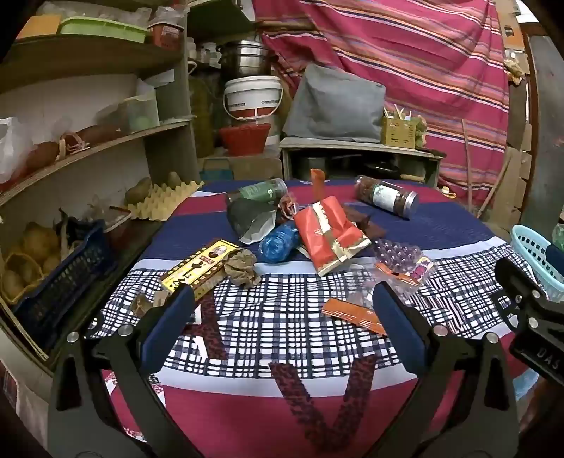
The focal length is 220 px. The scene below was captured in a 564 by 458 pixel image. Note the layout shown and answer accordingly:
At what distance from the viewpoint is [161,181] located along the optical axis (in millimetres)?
858

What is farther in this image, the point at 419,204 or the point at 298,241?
the point at 419,204

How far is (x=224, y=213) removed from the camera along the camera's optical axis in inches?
17.85

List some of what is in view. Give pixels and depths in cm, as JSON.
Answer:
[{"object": "orange wrapper", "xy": [352, 314], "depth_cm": 19.8}]

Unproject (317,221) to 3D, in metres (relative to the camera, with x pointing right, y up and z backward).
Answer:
(0.050, 0.004, -0.304)

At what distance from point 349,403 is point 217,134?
1.185 metres

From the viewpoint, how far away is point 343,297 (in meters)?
0.240

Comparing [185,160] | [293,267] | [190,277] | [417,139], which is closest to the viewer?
[190,277]

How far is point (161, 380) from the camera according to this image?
0.482 feet

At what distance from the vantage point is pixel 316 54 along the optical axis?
90.4 centimetres

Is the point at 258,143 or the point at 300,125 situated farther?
the point at 300,125

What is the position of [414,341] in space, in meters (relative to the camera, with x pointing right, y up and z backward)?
(0.048, -0.043, -0.060)

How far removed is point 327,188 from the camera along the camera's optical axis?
1.710 feet

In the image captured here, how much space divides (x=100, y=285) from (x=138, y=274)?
0.234 metres

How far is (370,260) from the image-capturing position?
296mm

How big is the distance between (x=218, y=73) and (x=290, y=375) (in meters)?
1.286

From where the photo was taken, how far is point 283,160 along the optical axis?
900 mm

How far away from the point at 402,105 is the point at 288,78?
694 mm
